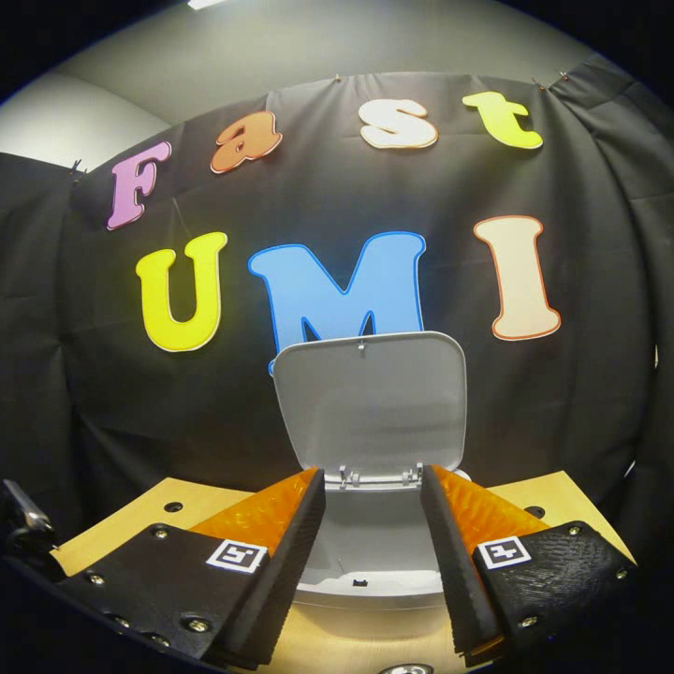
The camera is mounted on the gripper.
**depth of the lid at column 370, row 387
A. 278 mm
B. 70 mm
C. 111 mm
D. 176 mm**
A.

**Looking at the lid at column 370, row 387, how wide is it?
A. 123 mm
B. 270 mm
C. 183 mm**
C.

